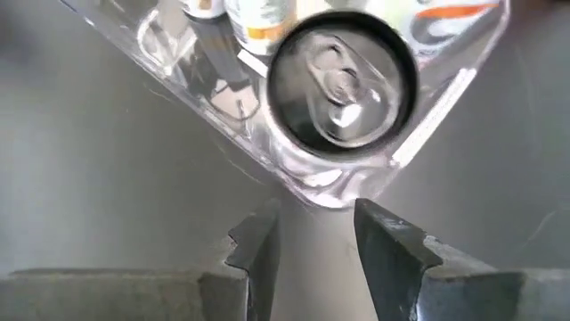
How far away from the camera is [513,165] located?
0.854 feet

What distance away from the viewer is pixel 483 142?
262 mm

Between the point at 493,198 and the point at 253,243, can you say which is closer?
the point at 253,243

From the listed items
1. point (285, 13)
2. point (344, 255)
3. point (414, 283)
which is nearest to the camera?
point (414, 283)

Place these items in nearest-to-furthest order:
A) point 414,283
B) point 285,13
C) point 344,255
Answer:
point 414,283, point 285,13, point 344,255

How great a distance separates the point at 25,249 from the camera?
0.828 feet

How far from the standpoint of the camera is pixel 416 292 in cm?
6.2

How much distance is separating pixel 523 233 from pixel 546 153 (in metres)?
0.076

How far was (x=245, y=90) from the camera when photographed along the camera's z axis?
0.869 feet

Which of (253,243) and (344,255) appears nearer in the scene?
(253,243)

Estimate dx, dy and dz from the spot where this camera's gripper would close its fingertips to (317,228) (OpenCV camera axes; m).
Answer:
(0.014, 0.040, 0.145)

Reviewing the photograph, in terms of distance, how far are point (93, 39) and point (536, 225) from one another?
0.444 meters

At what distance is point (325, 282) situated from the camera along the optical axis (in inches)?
9.82

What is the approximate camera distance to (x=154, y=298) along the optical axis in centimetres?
3.5

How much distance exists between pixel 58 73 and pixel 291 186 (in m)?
0.244

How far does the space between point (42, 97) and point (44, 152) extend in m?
0.052

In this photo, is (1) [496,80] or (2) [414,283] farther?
(1) [496,80]

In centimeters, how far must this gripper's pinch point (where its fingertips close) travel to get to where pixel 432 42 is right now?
11.1

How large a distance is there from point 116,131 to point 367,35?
0.808ft

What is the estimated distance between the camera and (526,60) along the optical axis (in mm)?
270

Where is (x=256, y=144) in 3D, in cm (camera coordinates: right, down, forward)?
(-2.9, -1.5, 26.0)

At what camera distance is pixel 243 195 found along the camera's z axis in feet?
0.843

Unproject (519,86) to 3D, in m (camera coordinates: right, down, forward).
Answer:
(0.216, -0.070, 0.267)

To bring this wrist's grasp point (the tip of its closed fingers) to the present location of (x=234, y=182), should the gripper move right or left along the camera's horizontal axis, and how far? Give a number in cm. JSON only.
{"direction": "left", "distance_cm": 5.9}

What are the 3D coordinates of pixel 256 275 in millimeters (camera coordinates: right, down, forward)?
(-7, 26, 64)

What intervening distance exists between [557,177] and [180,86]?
35.5 cm

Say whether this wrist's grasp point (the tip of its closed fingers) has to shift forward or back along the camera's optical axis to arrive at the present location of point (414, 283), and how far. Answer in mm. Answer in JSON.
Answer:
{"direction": "back", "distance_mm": 47}
